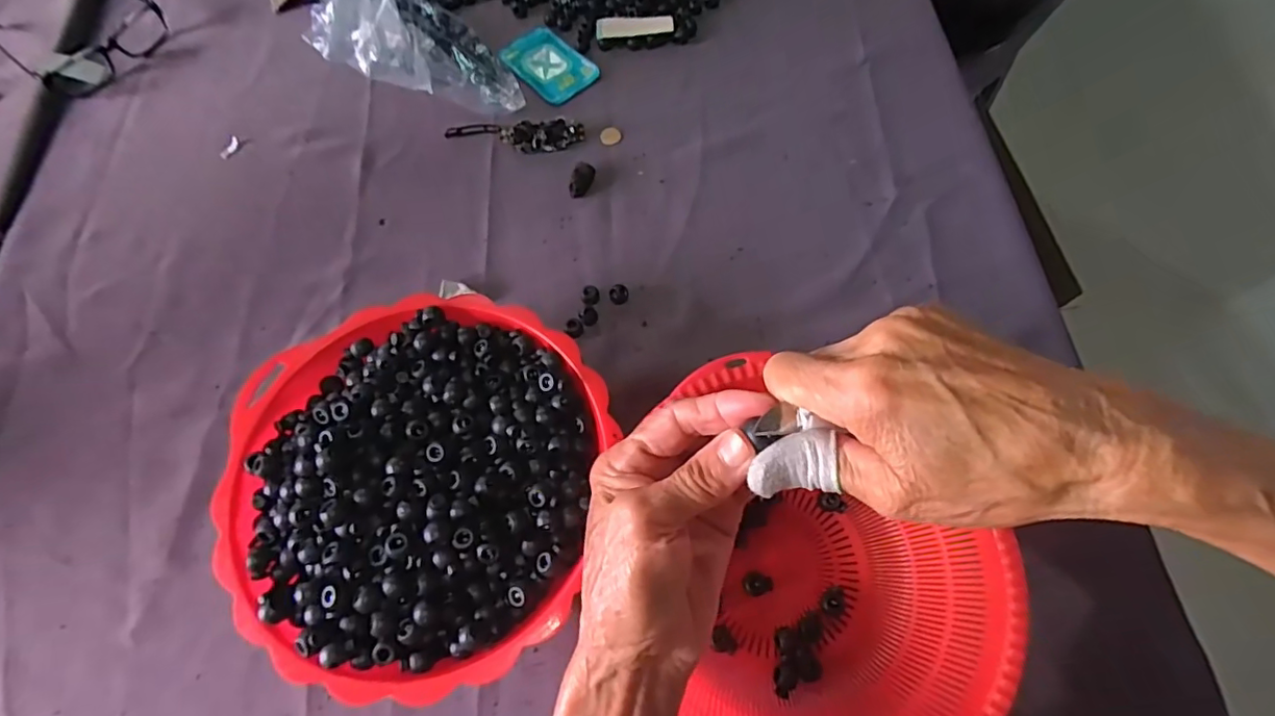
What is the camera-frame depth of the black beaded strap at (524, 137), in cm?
55.2
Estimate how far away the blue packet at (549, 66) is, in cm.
59.7
